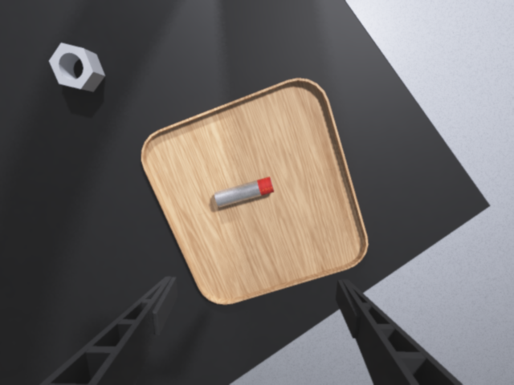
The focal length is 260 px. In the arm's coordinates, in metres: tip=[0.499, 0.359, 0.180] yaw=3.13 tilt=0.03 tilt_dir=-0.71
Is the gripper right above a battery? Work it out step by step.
Battery: pixel (244, 192)
Going straight down, the gripper lands at: (261, 196)
Error right in the picture ~ -0.018 m
Error up in the picture ~ 0.009 m
Picture right, in the arm's axes = (cos(yaw), sin(yaw)) = (cos(3.13), sin(3.13)) = (-1.000, 0.012)
Picture up, in the arm's axes = (-sin(yaw), cos(yaw)) = (-0.012, -1.000)
Move = error right * picture right + error up * picture up = -0.018 * (-1.000, 0.012) + 0.009 * (-0.012, -1.000) = (0.018, -0.009) m
Goal = tip + move = (0.499, 0.359) + (0.018, -0.009) = (0.517, 0.350) m
Length of the move = sqrt(0.018**2 + (-0.009)**2) = 0.02012 m
Lined up (within 0.02 m)? 0.02012 >= 0.02, so no
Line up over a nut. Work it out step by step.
Nut: pixel (67, 62)
Going straight down, the gripper lands at: (261, 196)
Error right in the picture ~ -0.204 m
Error up in the picture ~ 0.140 m
Picture right, in the arm's axes = (cos(yaw), sin(yaw)) = (cos(3.13), sin(3.13)) = (-1.000, 0.012)
Picture up, in the arm's axes = (-sin(yaw), cos(yaw)) = (-0.012, -1.000)
Move = error right * picture right + error up * picture up = -0.204 * (-1.000, 0.012) + 0.140 * (-0.012, -1.000) = (0.202, -0.142) m
Goal = tip + move = (0.499, 0.359) + (0.202, -0.142) = (0.701, 0.217) m
Length of the move = sqrt(0.202**2 + (-0.142)**2) = 0.247 m
Lined up already (within 0.02 m)? 0.247 >= 0.02, so no
